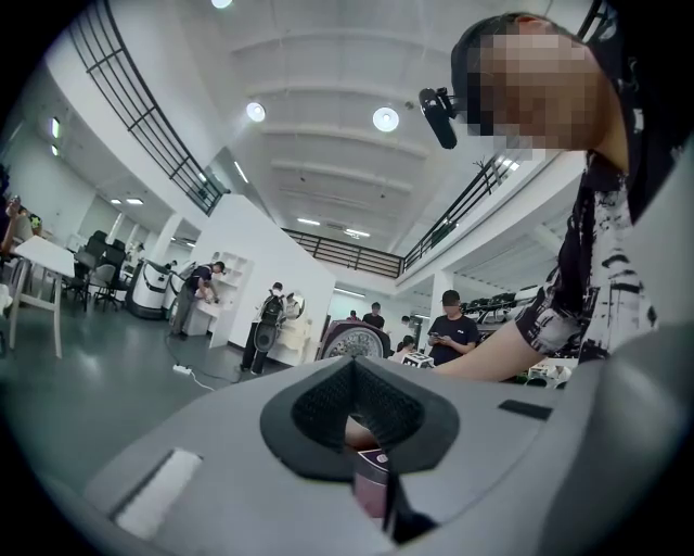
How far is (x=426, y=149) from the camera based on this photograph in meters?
3.886

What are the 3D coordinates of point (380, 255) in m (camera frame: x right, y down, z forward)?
(1.050, -0.675, 5.459)

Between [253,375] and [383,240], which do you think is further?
[383,240]

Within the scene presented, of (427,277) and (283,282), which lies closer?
(427,277)

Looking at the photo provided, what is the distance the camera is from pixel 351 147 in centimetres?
449.9

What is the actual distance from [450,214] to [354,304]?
13.448 feet

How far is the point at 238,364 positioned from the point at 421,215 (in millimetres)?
6131

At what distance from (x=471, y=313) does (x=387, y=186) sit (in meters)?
5.363

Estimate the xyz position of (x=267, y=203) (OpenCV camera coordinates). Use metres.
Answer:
(-3.607, -3.185, 6.472)

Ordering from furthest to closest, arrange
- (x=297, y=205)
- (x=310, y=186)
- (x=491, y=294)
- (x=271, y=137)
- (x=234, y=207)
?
(x=297, y=205), (x=310, y=186), (x=271, y=137), (x=234, y=207), (x=491, y=294)

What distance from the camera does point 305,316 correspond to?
3168 millimetres

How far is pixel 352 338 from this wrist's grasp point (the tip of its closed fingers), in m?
0.445

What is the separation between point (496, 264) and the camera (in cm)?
224.9

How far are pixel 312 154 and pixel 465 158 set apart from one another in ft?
16.071

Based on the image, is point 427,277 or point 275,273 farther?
point 275,273

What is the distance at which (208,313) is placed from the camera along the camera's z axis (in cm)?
254.6

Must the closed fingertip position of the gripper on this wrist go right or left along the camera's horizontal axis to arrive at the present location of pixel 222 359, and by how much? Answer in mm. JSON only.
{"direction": "left", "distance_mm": 2117}

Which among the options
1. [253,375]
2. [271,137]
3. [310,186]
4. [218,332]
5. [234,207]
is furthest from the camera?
[310,186]

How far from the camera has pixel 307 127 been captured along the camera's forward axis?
401.1cm

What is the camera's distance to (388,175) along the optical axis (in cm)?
517.8

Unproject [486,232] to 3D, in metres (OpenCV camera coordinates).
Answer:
(1.605, -0.500, 1.558)

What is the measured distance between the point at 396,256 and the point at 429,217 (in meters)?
1.768

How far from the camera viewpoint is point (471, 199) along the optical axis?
245.6 centimetres

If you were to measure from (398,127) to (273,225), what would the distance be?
4.338 m

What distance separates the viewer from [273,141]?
4.604 m

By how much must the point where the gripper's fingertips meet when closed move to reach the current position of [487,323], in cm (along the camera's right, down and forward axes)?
(146.6, 45.3, 129.8)

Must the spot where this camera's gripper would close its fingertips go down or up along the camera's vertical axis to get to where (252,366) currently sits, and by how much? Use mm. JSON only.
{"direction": "down", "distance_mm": 1430}
